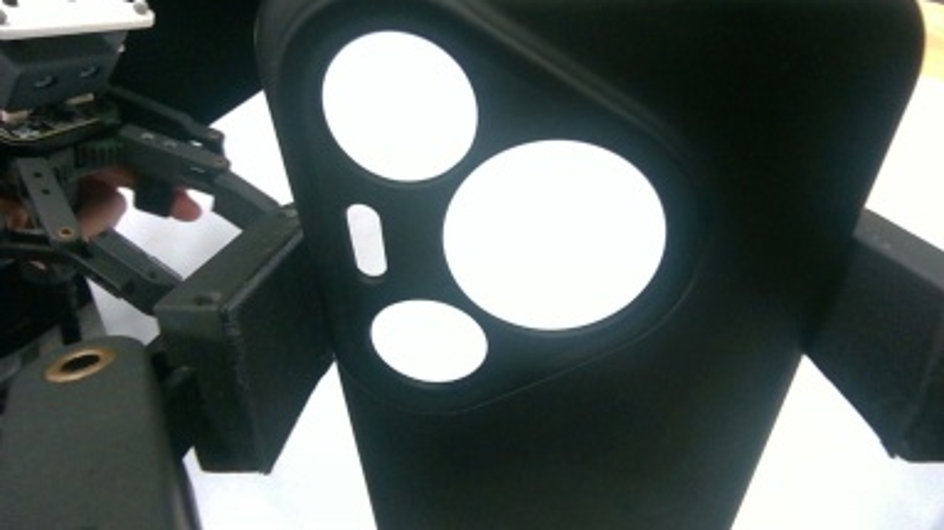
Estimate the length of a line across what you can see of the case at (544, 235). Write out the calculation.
True size ≈ 7.8 cm
Edges: (304, 235), (851, 235)
Apparent size = 851 - 304 = 547 px
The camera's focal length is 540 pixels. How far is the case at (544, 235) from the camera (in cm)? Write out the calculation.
Distance = focal length × true size / apparent size = 540 × 7.8 / 547 = 7.7 cm
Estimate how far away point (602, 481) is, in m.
0.096
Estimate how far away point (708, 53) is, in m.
0.063
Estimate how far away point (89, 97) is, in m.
0.256
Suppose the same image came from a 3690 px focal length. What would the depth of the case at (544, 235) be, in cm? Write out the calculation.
Distance = focal length × true size / apparent size = 3690 × 7.8 / 547 = 52.6 cm
